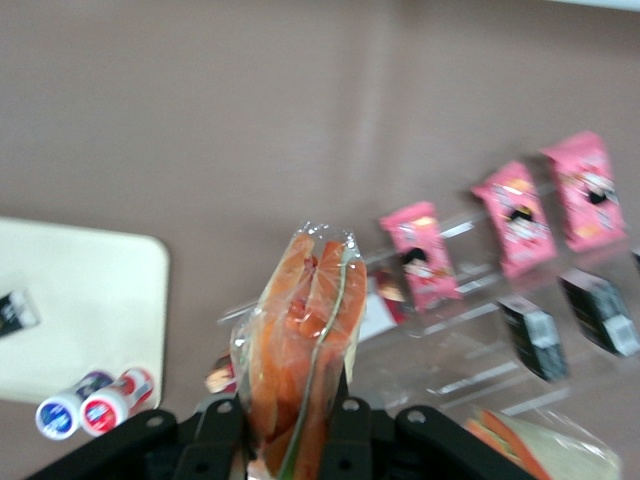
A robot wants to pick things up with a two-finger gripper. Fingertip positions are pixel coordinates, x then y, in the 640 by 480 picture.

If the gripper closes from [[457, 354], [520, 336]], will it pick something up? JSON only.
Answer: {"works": false, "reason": "finger_hits_object"}

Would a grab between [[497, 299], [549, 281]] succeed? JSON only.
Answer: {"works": false, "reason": "slips"}

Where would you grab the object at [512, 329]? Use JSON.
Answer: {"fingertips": [[504, 343], [556, 327]]}

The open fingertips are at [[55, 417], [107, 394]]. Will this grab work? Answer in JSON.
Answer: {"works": false, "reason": "finger_hits_object"}

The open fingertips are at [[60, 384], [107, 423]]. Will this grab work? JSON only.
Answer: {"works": true}

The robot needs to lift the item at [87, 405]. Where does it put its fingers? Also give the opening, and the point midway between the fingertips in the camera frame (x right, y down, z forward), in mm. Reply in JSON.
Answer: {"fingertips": [[105, 372], [106, 428]], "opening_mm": 80, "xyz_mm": [-290, 213, 507]}

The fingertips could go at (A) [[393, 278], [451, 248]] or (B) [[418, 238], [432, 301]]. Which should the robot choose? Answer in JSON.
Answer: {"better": "A", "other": "too_narrow"}

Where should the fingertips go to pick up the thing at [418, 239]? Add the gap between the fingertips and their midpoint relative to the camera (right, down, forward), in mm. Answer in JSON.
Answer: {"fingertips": [[393, 266], [446, 245]], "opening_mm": 69, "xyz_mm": [116, 19, 471]}

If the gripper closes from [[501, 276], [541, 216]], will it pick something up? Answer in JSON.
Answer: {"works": false, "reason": "blocked"}

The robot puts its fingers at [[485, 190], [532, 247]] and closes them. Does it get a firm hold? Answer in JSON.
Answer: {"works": false, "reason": "too_narrow"}

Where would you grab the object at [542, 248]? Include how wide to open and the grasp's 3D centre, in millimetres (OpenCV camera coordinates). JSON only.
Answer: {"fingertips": [[473, 232], [545, 204]], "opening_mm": 90, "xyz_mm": [220, -26, 458]}

